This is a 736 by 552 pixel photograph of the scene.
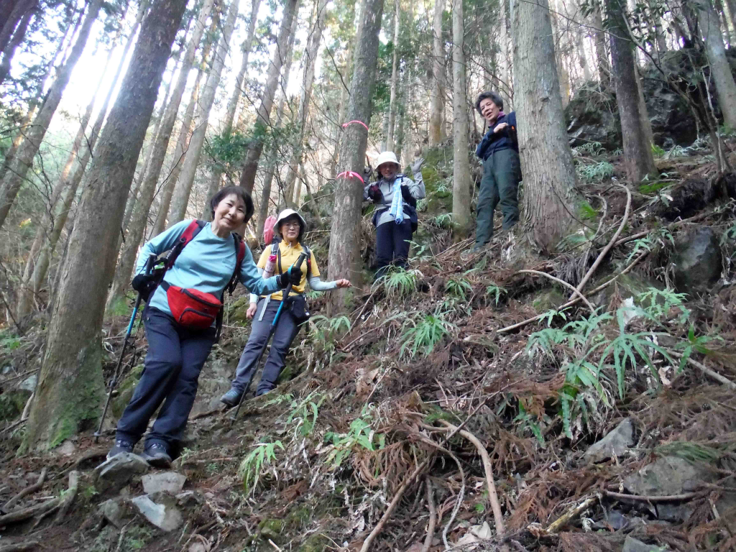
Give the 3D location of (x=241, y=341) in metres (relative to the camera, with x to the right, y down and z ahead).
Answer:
(-1.66, 0.85, 5.84)

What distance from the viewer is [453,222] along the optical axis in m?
7.23

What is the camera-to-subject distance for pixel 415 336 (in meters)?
3.54

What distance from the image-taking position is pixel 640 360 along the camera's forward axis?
8.43 feet

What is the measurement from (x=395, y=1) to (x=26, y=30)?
1248 centimetres

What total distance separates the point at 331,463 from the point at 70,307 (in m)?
2.83

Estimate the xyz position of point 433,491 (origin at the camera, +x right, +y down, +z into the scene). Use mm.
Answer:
(329, 1089, 2256)

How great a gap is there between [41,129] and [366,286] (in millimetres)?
10931

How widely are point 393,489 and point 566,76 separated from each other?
55.2 feet

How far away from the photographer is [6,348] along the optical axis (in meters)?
6.16

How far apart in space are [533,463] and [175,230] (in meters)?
2.92

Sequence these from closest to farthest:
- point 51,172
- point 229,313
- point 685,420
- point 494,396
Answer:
1. point 685,420
2. point 494,396
3. point 229,313
4. point 51,172

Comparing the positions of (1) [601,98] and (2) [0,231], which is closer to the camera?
(1) [601,98]

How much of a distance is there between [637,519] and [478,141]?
9.38 metres

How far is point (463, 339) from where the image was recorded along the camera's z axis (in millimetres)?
3379

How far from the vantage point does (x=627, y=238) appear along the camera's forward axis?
370cm

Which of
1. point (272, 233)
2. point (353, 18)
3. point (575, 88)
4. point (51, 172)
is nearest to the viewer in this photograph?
point (272, 233)

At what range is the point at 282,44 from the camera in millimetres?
12195

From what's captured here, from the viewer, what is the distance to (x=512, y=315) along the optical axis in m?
3.65

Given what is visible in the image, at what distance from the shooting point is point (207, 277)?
3.38 m

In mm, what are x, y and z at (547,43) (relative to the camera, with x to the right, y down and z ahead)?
(1982, -2570, 4930)

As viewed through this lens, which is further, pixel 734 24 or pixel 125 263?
pixel 734 24

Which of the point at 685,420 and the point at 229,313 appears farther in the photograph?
the point at 229,313
